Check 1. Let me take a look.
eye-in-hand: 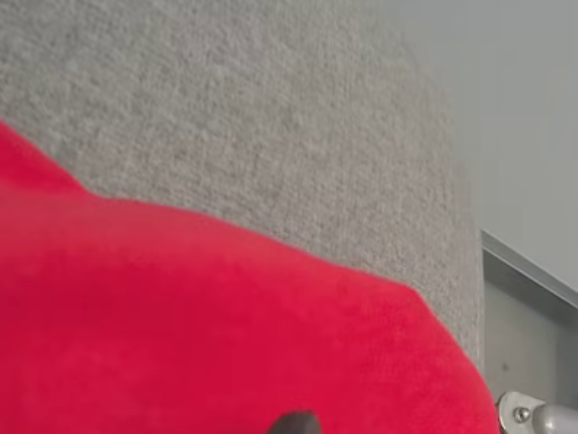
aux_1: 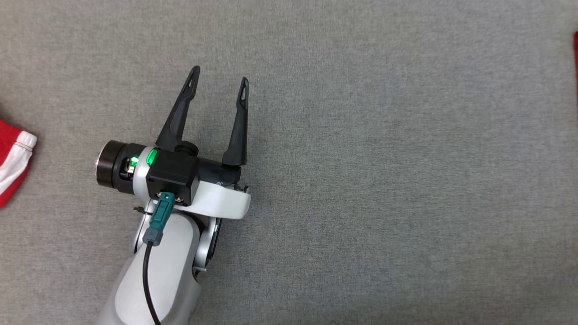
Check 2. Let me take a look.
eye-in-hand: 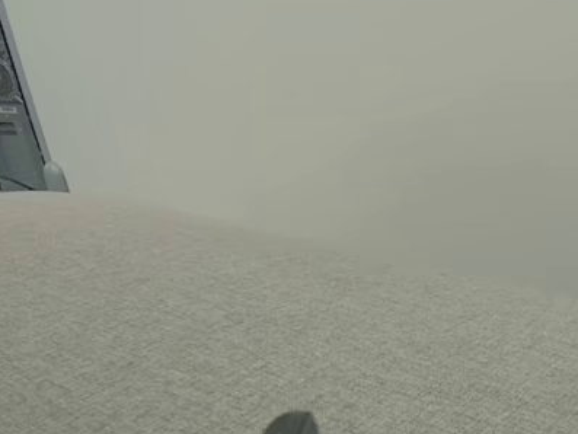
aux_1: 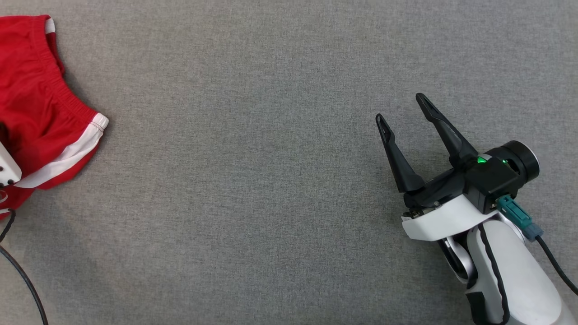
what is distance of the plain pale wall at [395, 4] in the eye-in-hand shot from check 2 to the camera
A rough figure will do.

647 mm

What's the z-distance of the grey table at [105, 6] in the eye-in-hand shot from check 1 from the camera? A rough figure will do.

167 mm

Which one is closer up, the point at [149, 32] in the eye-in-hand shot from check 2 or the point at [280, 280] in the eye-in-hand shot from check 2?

the point at [280, 280] in the eye-in-hand shot from check 2

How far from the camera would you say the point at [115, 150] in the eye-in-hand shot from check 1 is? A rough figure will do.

150 mm

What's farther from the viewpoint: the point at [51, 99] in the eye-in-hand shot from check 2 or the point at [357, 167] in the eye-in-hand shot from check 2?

the point at [51, 99] in the eye-in-hand shot from check 2

